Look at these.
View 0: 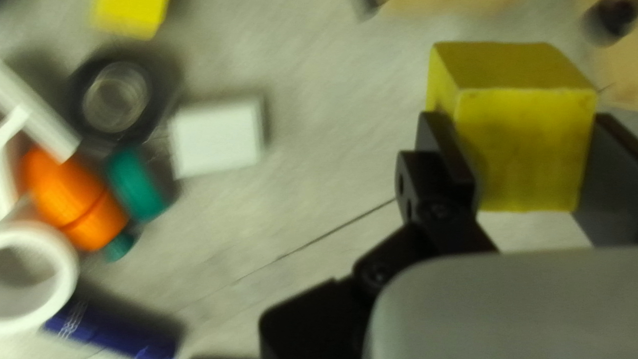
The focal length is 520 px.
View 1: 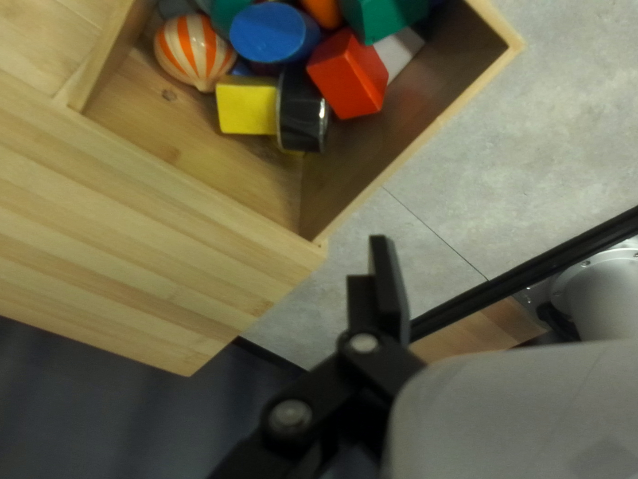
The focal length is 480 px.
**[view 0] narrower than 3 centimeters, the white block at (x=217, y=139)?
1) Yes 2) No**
2)

